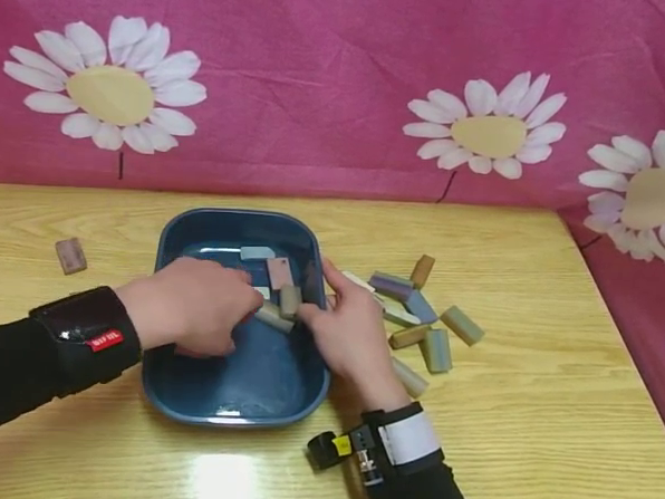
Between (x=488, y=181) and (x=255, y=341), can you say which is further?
(x=488, y=181)

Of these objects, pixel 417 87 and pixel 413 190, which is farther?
pixel 413 190

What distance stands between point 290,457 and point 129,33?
439 millimetres

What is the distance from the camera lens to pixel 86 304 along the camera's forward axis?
1.164ft

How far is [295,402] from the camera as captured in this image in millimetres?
548

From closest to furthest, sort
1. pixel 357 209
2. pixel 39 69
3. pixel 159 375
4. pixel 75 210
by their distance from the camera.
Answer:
pixel 39 69
pixel 159 375
pixel 75 210
pixel 357 209

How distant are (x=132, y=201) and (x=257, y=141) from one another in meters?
0.178

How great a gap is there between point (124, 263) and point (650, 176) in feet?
1.910

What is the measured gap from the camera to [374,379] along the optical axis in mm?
483

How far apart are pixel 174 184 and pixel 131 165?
60 mm

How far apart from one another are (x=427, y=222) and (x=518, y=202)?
4.83 inches

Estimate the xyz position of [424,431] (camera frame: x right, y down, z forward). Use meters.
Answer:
(0.073, 0.162, 0.477)

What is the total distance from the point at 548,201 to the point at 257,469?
502 mm

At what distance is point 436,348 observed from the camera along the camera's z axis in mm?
597

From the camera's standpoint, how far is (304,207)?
0.695 m

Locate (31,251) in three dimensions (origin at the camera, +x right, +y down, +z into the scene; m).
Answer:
(-0.330, 0.003, 0.579)

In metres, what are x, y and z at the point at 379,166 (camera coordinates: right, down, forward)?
(0.056, -0.112, 0.681)

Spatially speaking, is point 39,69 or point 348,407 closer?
point 39,69

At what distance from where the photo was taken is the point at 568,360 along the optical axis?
0.649 m

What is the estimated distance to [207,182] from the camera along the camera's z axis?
654 mm

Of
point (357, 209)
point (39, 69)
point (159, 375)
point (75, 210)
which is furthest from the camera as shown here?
point (357, 209)

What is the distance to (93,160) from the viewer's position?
1.939 ft

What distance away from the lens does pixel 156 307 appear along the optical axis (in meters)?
0.382
